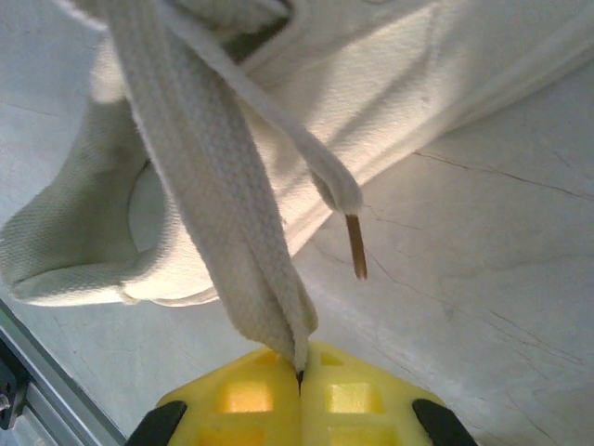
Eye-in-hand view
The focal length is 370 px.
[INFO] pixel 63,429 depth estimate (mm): 292
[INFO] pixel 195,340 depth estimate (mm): 207
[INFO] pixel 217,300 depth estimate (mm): 195
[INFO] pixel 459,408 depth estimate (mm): 144
